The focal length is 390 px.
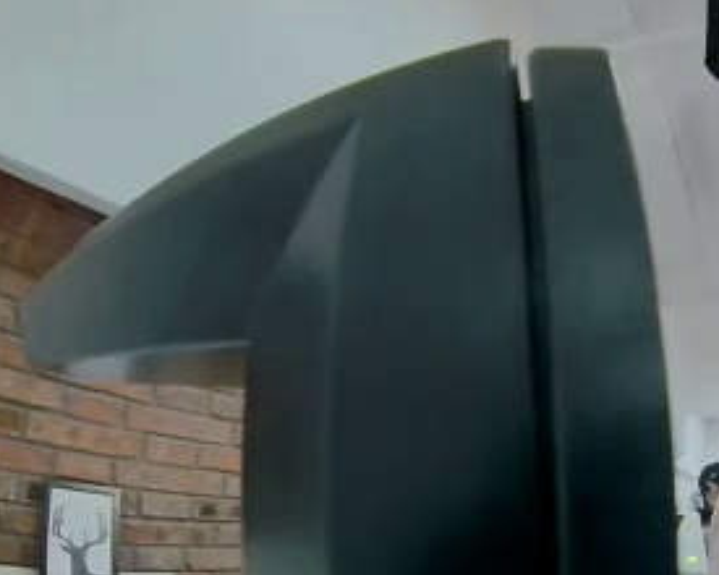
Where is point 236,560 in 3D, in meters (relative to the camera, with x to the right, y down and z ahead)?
(-0.343, 0.617, 0.841)

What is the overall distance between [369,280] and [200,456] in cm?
94.7

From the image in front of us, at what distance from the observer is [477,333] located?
5.6cm

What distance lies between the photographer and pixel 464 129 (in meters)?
0.071

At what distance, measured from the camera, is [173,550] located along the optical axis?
0.772m

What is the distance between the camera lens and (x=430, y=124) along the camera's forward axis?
0.076 m

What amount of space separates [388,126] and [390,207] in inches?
0.79

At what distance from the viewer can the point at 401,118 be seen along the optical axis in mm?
80

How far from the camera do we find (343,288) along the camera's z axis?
0.070 metres

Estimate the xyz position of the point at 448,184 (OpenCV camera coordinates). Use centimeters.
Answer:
(1.4, -1.8, 6.9)

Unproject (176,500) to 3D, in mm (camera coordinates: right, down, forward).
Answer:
(-429, 426, 808)

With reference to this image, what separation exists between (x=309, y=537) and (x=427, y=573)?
0.019m

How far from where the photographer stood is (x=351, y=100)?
91 millimetres

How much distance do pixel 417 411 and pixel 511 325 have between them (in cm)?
1.9

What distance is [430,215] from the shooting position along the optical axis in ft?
0.223

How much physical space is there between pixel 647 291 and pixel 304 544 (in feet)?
0.211

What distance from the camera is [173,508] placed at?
79.9cm
